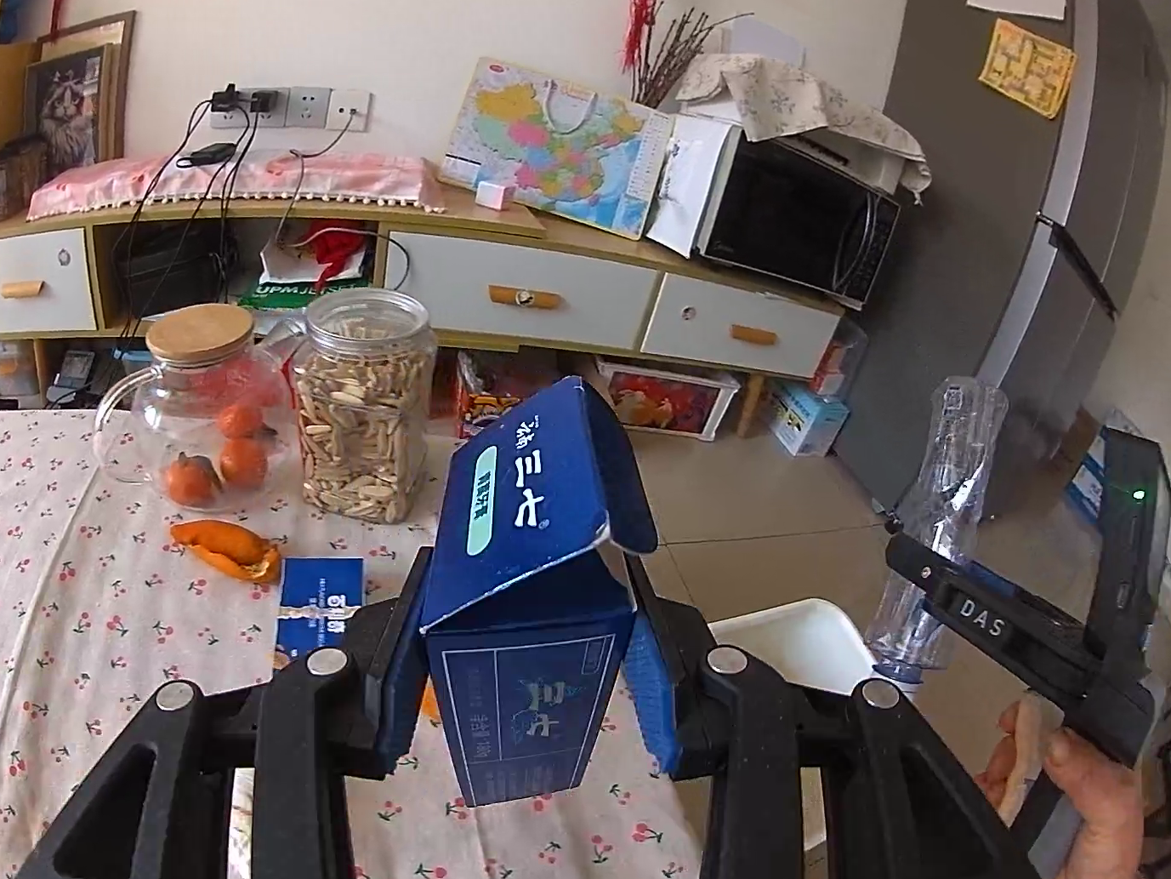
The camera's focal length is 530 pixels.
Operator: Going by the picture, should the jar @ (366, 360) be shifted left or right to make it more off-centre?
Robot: left
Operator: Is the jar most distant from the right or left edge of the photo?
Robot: right
